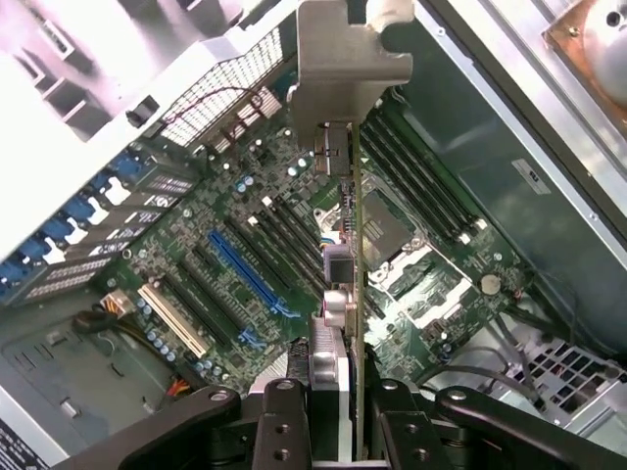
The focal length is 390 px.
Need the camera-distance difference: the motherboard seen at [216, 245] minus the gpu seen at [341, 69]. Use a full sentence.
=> The front-to-back separation from the gpu seen at [341, 69] back to the motherboard seen at [216, 245] is 270 mm.
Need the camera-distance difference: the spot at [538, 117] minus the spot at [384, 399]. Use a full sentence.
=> The front-to-back separation from the spot at [384, 399] back to the spot at [538, 117] is 114 mm.
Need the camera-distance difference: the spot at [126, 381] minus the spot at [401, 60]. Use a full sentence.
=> The front-to-back separation from the spot at [401, 60] back to the spot at [126, 381] is 227 mm.
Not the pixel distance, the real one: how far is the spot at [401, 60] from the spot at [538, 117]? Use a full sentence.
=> In the real scene, the spot at [401, 60] and the spot at [538, 117] are separated by 165 mm, point to point.
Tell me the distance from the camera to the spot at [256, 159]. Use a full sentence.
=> The depth of the spot at [256, 159] is 360 mm.
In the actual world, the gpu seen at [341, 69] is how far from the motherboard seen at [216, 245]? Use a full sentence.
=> The segment joining the gpu seen at [341, 69] and the motherboard seen at [216, 245] has a length of 290 mm.
